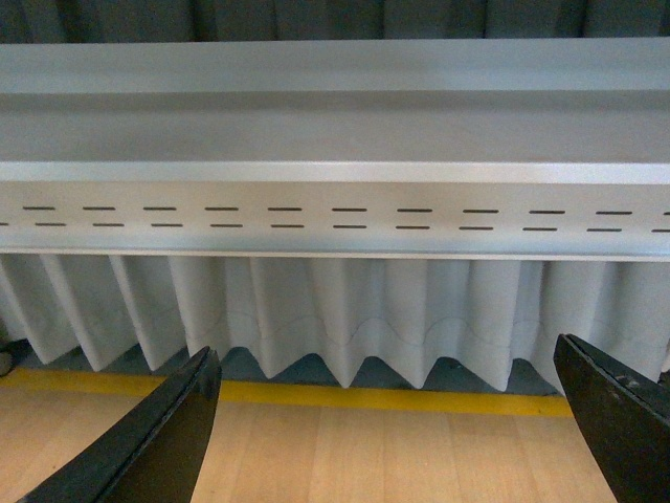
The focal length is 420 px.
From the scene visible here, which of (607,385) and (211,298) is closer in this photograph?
(607,385)

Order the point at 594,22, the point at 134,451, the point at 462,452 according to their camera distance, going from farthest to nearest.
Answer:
the point at 462,452, the point at 594,22, the point at 134,451

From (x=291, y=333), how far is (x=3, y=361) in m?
0.568

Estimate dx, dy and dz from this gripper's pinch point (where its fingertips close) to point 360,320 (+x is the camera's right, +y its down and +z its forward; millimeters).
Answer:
(39, 96, 676)

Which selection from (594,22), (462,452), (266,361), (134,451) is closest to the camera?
(134,451)

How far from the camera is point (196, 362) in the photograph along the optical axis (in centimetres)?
9.0

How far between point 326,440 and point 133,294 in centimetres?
44.2

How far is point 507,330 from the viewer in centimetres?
73.3

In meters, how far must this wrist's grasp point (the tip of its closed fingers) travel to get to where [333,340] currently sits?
0.689

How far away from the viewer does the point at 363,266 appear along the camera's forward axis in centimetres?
73.0

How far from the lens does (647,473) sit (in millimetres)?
73

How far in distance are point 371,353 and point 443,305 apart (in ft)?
0.549

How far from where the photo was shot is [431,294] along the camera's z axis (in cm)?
77.5

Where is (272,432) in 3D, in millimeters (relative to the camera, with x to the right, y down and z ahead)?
(-109, 306, 723)

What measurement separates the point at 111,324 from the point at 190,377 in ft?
2.912

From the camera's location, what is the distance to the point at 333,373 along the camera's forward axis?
0.783 m

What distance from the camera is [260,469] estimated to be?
0.681m

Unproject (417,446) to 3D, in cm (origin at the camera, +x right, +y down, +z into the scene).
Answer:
(13.9, 32.4, 70.6)

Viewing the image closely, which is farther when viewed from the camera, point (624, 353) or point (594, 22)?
point (624, 353)

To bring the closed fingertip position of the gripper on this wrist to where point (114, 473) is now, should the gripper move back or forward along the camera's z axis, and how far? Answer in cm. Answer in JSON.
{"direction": "back", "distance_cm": 3.7}

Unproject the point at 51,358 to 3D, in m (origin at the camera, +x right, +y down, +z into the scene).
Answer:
(-0.547, 0.197, 0.797)

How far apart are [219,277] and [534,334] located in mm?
609

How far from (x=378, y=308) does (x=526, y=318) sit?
0.900ft

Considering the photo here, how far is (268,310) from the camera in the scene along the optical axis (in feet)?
2.516

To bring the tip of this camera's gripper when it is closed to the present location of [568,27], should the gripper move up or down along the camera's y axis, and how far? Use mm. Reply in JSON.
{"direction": "up", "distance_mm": 319}

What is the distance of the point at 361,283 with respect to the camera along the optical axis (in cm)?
75.2
